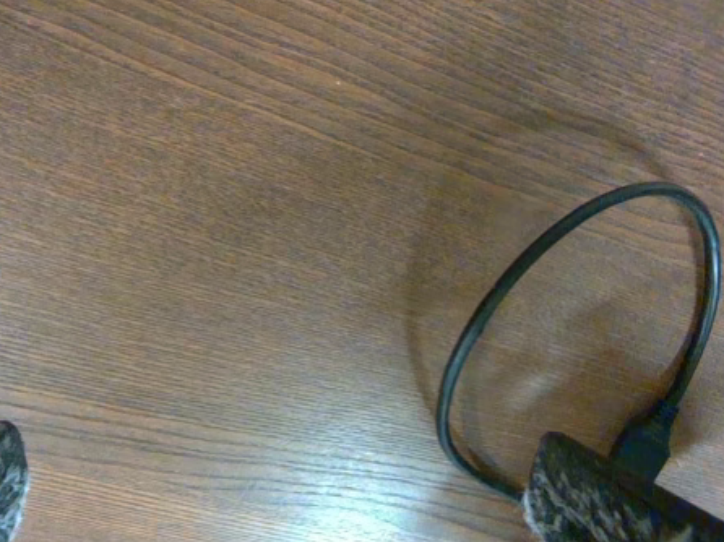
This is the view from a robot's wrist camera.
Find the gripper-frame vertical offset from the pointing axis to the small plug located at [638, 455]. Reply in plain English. For the arm to point straight at the small plug located at [638, 455], its up/down shift in the end effector's frame is 12.7 cm down.
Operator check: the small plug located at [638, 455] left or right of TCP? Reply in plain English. With respect to the fingers, the small plug located at [638, 455] is located on the right.
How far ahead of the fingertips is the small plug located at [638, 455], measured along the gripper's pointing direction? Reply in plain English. The small plug located at [638, 455] lies ahead of the gripper tips, along the gripper axis, by 12.4 cm.
